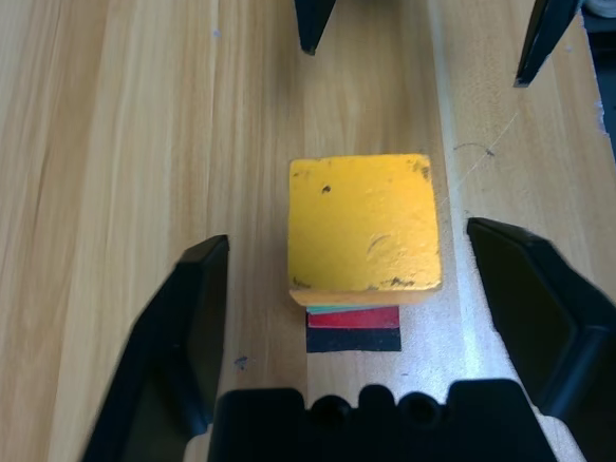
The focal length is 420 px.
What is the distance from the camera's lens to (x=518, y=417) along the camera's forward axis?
6.0cm

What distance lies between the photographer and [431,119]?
0.804ft

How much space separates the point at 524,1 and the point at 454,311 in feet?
0.642

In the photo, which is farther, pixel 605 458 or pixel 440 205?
pixel 440 205

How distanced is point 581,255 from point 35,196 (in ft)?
1.040

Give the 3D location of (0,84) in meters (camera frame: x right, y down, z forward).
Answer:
(-0.207, -0.099, 0.274)

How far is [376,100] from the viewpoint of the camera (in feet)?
0.825

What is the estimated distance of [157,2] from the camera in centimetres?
27.8

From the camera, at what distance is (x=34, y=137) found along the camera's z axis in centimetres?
26.3

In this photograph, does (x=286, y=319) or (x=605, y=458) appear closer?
(x=605, y=458)

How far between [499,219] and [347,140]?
0.097 m

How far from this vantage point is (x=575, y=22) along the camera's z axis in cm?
25.0

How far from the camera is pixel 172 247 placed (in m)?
0.242

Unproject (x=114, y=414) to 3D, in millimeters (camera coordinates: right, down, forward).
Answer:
(-31, 29, 66)

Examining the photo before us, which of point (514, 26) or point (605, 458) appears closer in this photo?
point (605, 458)

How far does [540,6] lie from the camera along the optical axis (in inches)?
5.51

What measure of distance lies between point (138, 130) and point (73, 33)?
0.092 m

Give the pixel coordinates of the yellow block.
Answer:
[364, 224]
